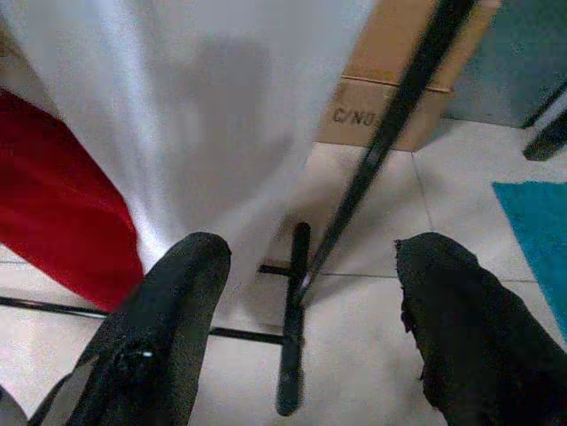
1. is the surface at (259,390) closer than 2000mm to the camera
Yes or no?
yes
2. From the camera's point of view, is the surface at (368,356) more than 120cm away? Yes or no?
no
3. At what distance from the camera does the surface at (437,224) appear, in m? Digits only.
0.893
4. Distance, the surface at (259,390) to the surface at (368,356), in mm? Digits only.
228
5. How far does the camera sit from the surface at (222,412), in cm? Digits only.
63.2
